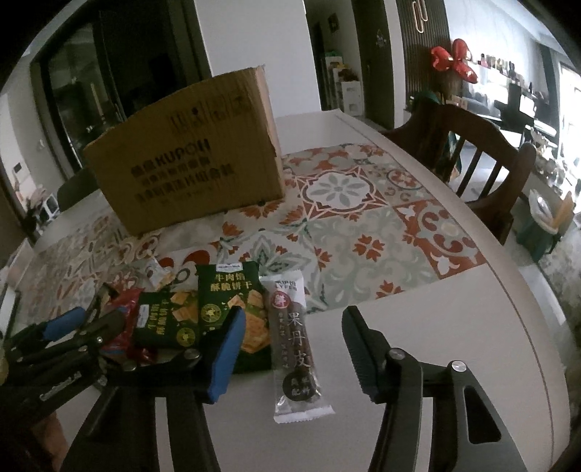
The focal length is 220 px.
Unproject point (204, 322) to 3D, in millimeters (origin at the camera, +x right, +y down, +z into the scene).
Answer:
(-58, 47, 131)

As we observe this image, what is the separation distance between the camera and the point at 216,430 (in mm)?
99

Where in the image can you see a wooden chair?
(472, 145)

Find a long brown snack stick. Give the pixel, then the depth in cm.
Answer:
[296, 345], 11.9 cm

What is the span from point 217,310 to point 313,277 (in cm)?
7.6

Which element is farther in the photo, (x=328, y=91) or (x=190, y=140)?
(x=328, y=91)

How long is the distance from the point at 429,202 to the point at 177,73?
163.4 centimetres

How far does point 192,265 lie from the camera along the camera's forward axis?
20.2 cm

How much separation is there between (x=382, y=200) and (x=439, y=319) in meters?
0.140

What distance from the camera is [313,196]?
0.247 m

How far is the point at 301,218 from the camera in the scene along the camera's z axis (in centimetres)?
22.2

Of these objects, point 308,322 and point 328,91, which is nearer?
point 308,322

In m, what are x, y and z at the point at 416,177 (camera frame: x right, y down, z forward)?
(0.157, -0.094, 0.248)

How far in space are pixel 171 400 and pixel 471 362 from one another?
0.164m

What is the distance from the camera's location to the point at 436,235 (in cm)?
17.8

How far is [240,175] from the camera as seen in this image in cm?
22.0

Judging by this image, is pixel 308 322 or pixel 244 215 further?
pixel 244 215

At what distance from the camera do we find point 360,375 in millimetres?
78

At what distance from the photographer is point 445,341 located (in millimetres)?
115
